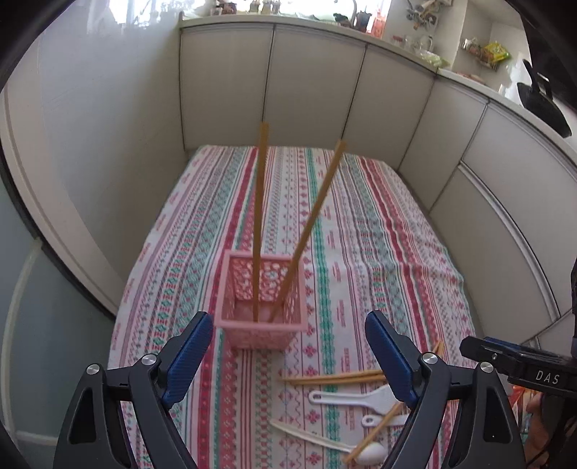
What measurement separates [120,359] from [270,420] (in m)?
0.20

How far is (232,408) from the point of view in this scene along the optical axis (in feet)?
0.67

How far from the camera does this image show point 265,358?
0.25 metres

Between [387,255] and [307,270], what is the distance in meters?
0.17

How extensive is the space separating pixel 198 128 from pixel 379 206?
3.044 ft

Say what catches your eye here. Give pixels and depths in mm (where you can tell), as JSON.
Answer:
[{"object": "chopsticks", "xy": [259, 217], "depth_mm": 193}, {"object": "cabinets", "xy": [317, 90], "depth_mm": 800}, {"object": "basket", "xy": [261, 318]}]

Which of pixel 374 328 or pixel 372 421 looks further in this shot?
pixel 372 421

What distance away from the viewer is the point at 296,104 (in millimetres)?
854

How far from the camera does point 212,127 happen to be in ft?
2.98

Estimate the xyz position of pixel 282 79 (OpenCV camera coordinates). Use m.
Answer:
(-0.032, -0.758, 0.749)

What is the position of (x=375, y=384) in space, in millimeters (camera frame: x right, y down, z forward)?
(114, 173, 242)

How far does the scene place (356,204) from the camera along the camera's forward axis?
1.526 feet

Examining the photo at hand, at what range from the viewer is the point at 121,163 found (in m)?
0.47

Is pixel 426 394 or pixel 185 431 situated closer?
pixel 426 394

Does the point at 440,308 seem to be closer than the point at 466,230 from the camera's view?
Yes

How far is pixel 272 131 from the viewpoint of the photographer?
0.96 meters

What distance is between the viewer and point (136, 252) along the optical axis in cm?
62.0

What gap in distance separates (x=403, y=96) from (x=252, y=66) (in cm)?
72.7
